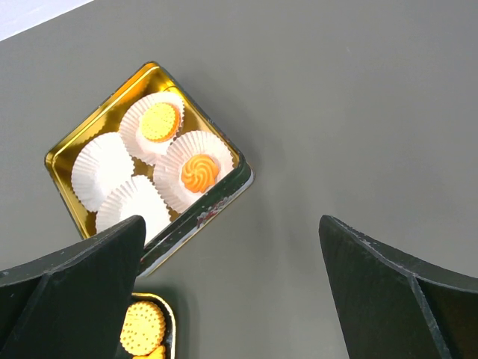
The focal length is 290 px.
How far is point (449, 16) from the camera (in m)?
0.298
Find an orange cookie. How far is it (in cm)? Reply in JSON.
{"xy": [143, 327], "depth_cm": 28.3}
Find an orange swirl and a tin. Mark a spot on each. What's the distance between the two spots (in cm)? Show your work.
Orange swirl: pixel (199, 173), depth ≈ 30.9 cm
Tin: pixel (151, 78), depth ≈ 33.6 cm
Difference across the image ≈ 12.5 cm
Depth difference = 33.6 − 30.9 = 2.7 cm
Distance = √(difference across the image² + depth difference²) = √(12.5² + 2.7²) = 12.8 cm
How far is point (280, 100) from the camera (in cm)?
32.5
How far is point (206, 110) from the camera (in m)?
0.348
